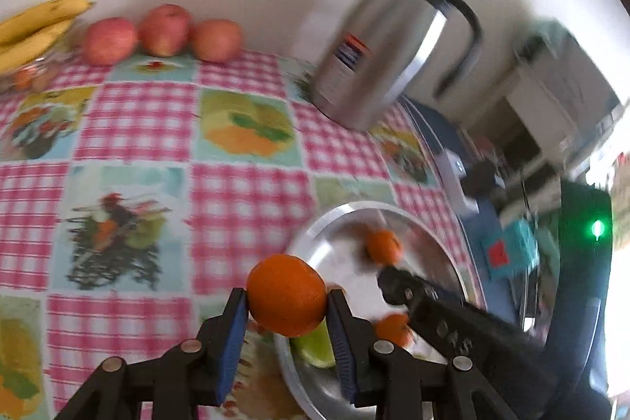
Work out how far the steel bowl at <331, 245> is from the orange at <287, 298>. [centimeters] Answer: 14.3 centimeters
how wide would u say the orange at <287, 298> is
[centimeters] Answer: 3.5 centimeters
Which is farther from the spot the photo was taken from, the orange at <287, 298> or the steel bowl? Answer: the steel bowl
